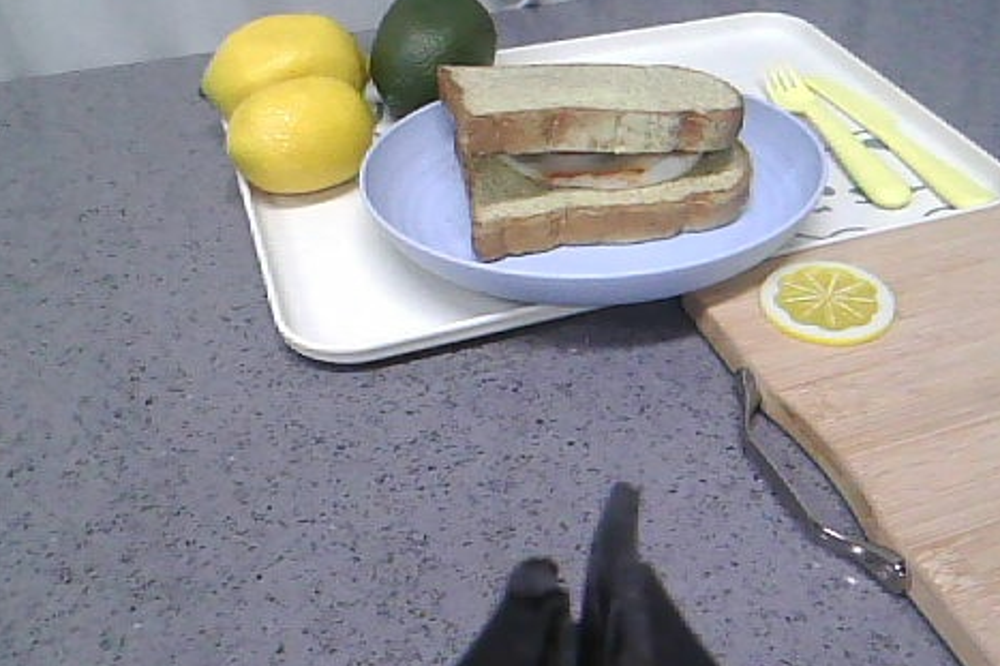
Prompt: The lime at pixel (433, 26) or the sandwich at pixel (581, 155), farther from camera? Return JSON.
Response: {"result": "lime"}

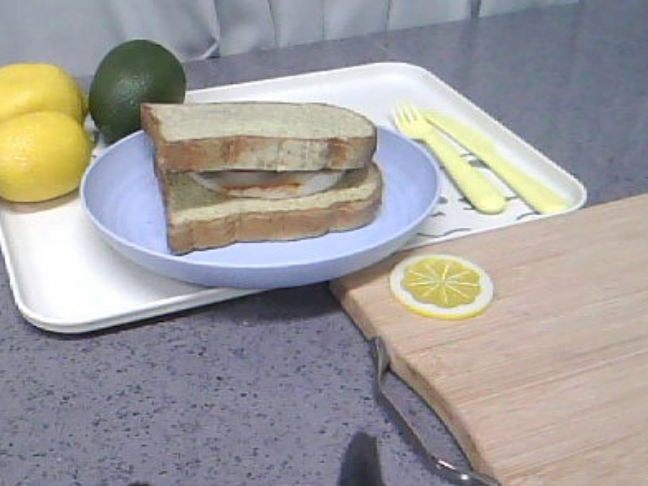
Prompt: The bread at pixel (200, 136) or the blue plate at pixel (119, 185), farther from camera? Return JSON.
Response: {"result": "blue plate"}

